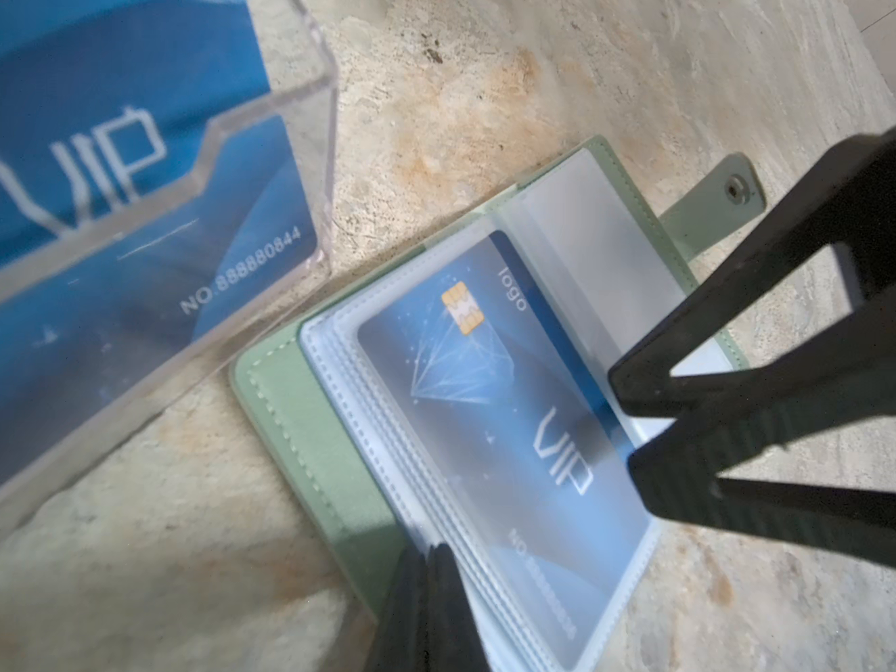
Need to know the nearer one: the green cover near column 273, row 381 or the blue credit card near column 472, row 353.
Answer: The green cover is closer.
